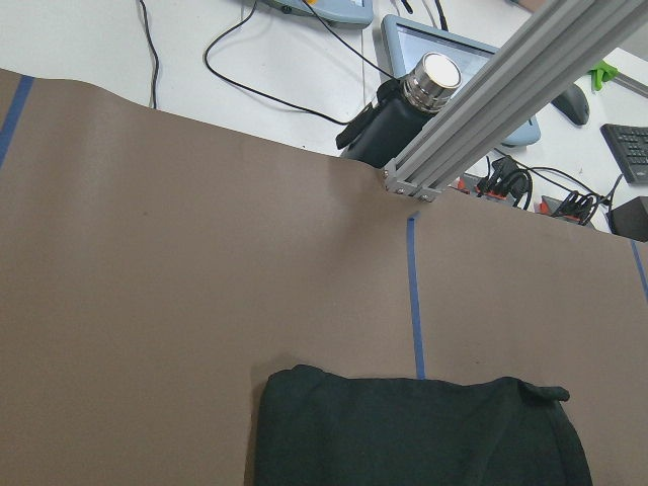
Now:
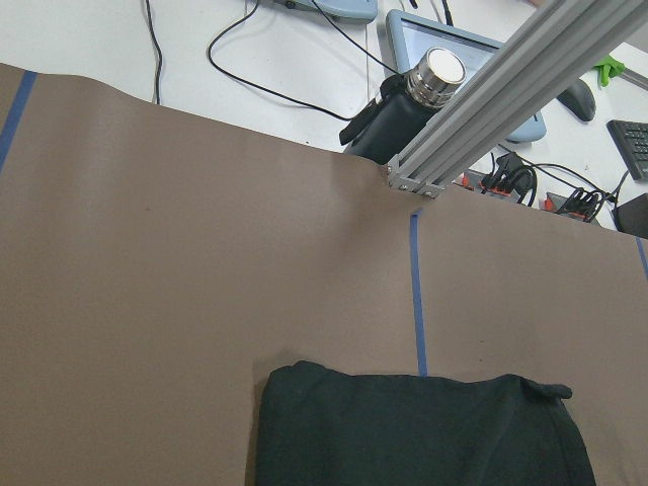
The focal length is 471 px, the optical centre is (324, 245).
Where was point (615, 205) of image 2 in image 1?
[609, 208]
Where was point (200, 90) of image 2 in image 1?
[197, 95]
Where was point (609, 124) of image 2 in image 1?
[602, 127]
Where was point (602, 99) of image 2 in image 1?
[596, 103]
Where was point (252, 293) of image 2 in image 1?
[250, 296]
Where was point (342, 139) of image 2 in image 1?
[339, 143]
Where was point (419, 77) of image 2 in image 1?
[415, 82]
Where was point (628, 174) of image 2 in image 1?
[622, 177]
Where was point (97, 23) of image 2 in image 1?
[94, 28]
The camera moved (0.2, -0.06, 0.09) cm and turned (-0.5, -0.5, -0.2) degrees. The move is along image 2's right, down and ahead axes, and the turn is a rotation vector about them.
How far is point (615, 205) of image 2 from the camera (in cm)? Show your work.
Match in image 1: (609, 208)
Lens distortion: small
Without the rotation = (609, 208) rotated by (0.5, 0.5, 0.2) degrees = (615, 205)
Parallax in x = 615 - 615 = 0 px, too small to triangulate
Estimated depth ≈ 88.5 cm
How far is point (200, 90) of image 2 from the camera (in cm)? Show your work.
Match in image 1: (197, 95)
Lens distortion: small
Without the rotation = (197, 95) rotated by (0.5, 0.5, 0.2) degrees = (202, 90)
Parallax in x = 202 - 200 = 2 px, too small to triangulate
Estimated depth ≈ 62.2 cm
